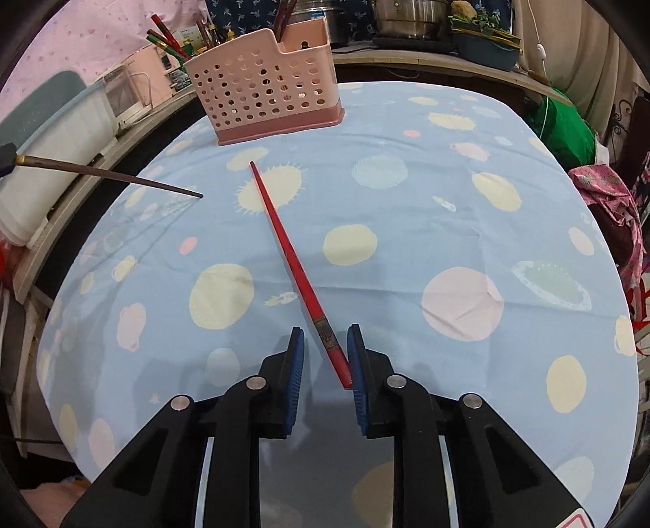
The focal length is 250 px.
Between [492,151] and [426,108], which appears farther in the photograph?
[426,108]

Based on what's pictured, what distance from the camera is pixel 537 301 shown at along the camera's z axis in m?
0.113

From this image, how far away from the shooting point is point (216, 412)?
6.7cm

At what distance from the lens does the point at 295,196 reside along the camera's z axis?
20.0cm

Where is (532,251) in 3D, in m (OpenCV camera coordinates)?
(0.143, -0.015, 0.132)

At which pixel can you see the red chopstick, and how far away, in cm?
[293,260], 16.2 cm

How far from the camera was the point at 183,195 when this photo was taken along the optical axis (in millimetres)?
249

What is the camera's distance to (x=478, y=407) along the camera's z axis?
0.060m

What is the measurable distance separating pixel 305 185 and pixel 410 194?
88 mm

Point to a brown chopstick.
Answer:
(109, 175)

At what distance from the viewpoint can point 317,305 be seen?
0.141 metres

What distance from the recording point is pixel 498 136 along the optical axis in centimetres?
21.9

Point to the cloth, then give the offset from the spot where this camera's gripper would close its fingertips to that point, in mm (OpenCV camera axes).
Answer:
[406, 227], offset (52, -67, 31)

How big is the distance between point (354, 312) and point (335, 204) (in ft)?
0.292

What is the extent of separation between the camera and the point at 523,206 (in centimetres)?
15.4

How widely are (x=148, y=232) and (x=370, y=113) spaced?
30.8 cm

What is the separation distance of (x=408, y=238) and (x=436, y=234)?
0.063ft

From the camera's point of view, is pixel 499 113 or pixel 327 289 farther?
pixel 499 113

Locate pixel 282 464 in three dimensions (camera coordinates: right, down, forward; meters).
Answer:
(-0.021, 0.094, 0.096)

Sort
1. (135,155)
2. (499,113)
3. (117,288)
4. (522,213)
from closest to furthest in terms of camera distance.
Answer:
(522,213), (117,288), (499,113), (135,155)
